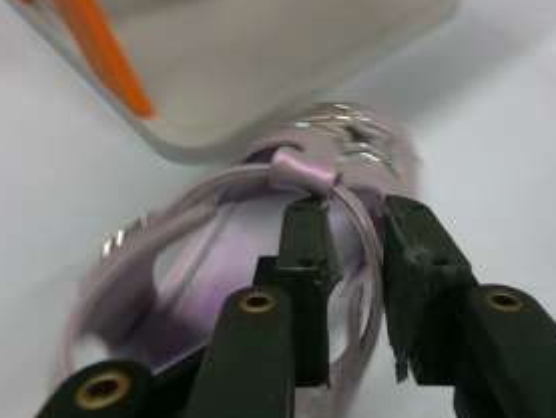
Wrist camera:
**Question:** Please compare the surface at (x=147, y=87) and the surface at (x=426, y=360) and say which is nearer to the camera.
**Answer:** The surface at (x=426, y=360).

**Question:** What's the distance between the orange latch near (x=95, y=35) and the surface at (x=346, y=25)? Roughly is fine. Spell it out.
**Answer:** One hundred forty-five millimetres.

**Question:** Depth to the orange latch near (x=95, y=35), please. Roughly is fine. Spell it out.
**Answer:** One hundred eighty millimetres.

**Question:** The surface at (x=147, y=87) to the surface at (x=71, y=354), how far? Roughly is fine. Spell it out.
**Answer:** One hundred thirty-one millimetres.

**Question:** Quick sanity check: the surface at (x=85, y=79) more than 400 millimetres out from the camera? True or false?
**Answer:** False.

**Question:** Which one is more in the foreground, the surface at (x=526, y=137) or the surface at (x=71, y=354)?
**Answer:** The surface at (x=71, y=354).

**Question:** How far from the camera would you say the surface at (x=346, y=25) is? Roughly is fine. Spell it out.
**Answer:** Two hundred fifty-nine millimetres.

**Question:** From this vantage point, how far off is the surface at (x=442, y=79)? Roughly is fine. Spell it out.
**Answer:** Two hundred fifty-two millimetres.

